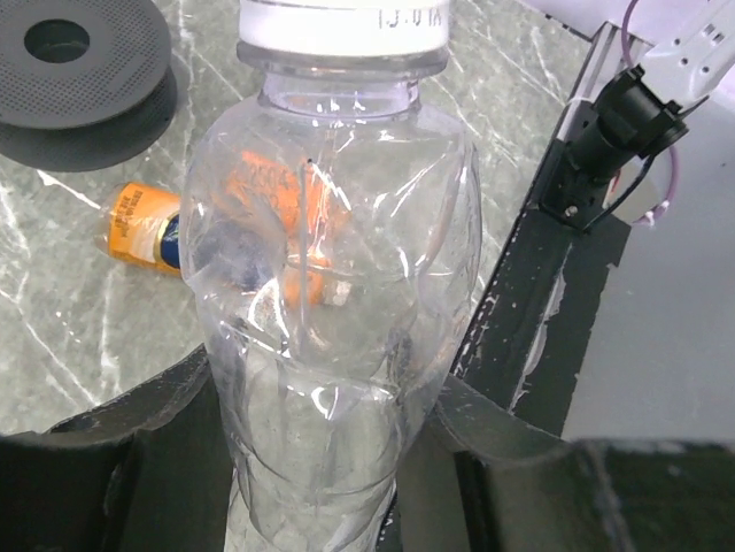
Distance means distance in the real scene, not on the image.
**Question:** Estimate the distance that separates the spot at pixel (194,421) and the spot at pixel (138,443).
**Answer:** 2.2 centimeters or so.

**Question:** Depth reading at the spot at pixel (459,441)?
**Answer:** About 7.2 centimeters.

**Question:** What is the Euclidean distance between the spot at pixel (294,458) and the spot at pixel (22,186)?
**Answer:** approx 46.9 centimeters

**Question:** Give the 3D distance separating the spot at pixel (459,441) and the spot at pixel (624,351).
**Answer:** Best guess: 52.8 centimeters.

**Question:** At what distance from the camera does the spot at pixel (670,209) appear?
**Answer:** Around 63.4 centimeters.

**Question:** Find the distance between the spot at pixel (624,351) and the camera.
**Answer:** Close to 53.1 centimeters.

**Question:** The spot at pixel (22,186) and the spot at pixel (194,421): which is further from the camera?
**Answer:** That's the spot at pixel (22,186).

